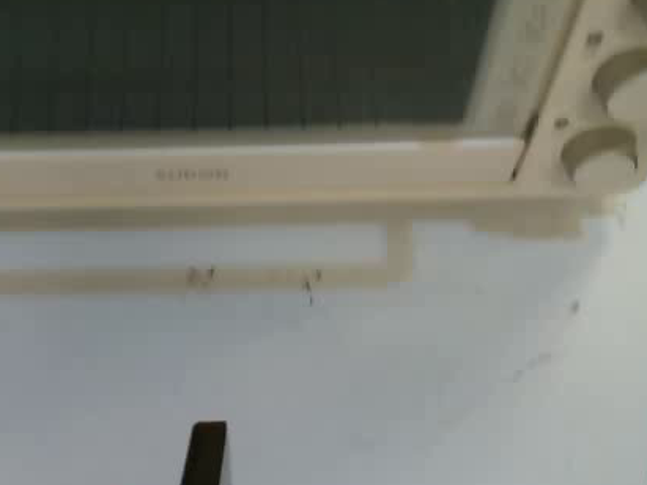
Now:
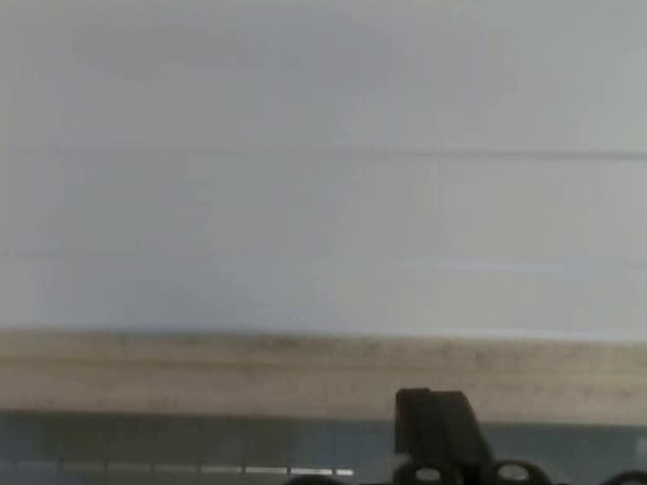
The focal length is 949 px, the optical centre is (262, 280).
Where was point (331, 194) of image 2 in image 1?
out of view
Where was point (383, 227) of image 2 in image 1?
out of view
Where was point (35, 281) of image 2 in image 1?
out of view
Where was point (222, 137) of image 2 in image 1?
out of view
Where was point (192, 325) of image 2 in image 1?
out of view
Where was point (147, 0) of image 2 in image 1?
out of view
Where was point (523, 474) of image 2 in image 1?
on the gripper
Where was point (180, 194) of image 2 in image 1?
out of view
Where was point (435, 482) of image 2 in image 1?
on the gripper
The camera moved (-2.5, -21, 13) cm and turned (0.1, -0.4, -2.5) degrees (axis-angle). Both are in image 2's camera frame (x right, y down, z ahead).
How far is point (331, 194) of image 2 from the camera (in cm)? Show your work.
Same point in image 1: out of view, so can't triangulate
Depth by eye ≈ 25.1 cm
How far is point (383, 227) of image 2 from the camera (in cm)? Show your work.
Same point in image 1: out of view, so can't triangulate
Depth by eye ≈ 24.6 cm
